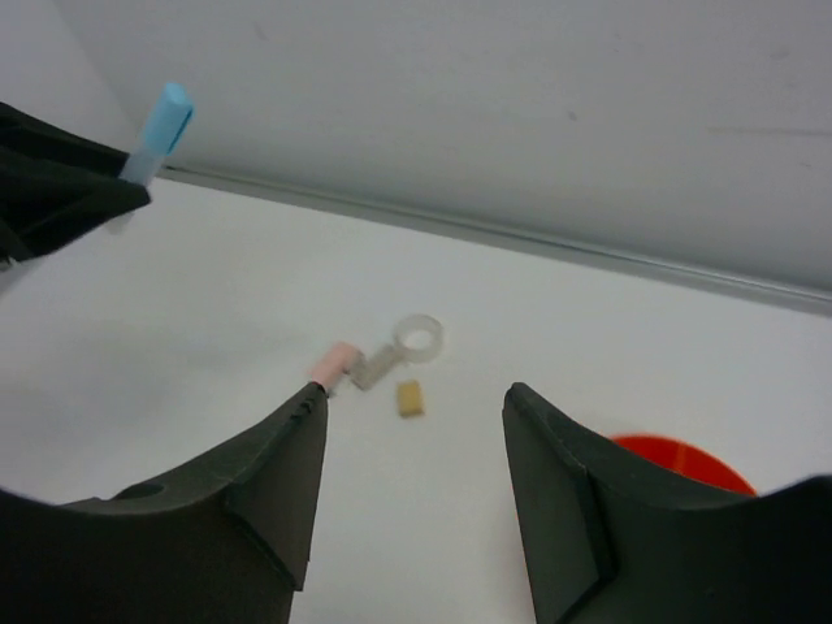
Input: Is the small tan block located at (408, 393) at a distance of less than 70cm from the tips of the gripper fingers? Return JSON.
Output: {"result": true}
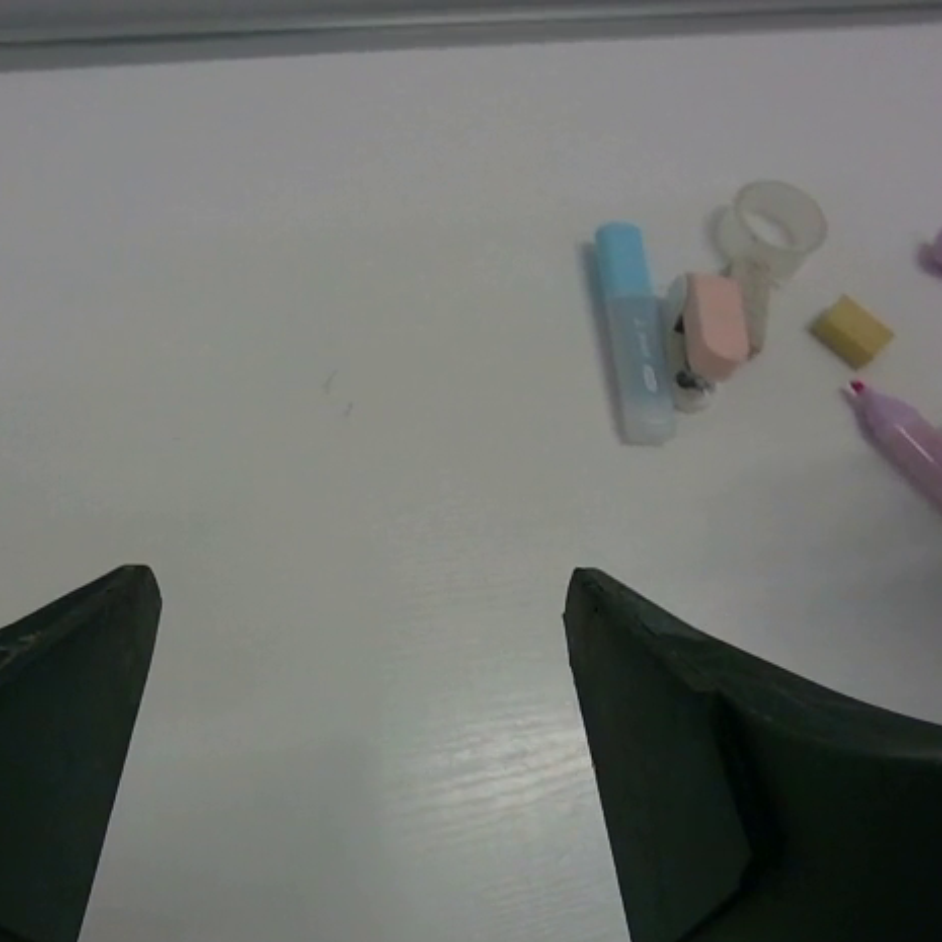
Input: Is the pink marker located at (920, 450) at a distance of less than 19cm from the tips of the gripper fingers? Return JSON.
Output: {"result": false}
